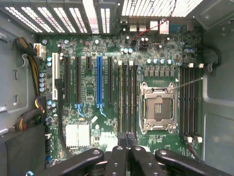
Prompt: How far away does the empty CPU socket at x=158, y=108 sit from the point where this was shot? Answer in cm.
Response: I'd estimate 28.6 cm.

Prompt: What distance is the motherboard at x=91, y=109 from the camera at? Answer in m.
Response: Roughly 0.282 m from the viewpoint.

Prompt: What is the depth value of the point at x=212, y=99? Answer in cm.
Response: Close to 27.0 cm.

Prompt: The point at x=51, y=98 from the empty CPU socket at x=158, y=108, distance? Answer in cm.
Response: It comes to 20.8 cm.

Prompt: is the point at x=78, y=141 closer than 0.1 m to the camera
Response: No

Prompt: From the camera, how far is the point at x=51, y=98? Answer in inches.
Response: The camera is 10.8 in from the point at x=51, y=98.

